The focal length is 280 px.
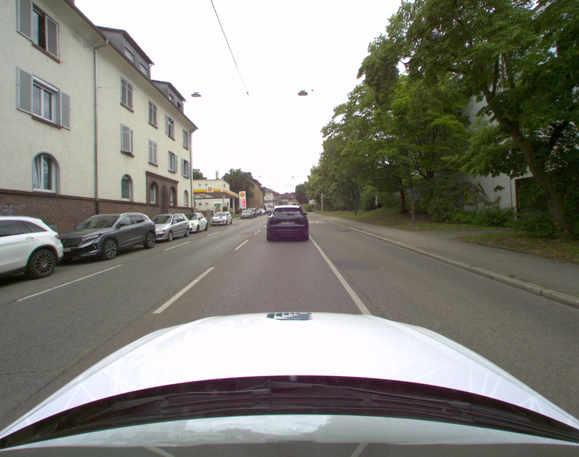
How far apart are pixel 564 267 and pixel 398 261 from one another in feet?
11.0

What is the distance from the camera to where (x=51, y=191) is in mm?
12364

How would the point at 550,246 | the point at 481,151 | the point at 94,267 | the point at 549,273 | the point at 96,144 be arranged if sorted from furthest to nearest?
the point at 96,144, the point at 481,151, the point at 94,267, the point at 550,246, the point at 549,273

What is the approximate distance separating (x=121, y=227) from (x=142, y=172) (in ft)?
36.1

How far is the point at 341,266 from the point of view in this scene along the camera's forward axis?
740 centimetres

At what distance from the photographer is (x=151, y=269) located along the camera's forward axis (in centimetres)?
753

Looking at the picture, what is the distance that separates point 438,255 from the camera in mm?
7985

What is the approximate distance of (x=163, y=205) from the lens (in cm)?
2375

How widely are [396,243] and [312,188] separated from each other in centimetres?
4891

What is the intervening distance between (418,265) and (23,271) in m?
9.77

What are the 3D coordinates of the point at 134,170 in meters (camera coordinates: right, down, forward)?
(-10.78, -4.01, 18.84)

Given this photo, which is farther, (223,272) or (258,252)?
(258,252)

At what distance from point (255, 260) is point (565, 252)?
25.6 ft

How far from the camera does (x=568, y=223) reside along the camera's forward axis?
26.7 feet

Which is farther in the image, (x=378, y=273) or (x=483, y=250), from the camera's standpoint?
(x=483, y=250)

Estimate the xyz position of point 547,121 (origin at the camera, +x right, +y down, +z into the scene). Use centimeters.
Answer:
(613, -252, 652)

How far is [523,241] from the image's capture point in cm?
848

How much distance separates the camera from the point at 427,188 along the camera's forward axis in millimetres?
16813

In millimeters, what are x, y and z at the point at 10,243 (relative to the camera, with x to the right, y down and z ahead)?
(-6454, 334, 6356)

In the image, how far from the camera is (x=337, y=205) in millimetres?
52248

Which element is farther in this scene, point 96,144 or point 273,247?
point 96,144

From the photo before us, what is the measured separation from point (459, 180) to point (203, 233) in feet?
61.7

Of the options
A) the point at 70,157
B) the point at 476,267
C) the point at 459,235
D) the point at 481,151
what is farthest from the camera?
the point at 70,157
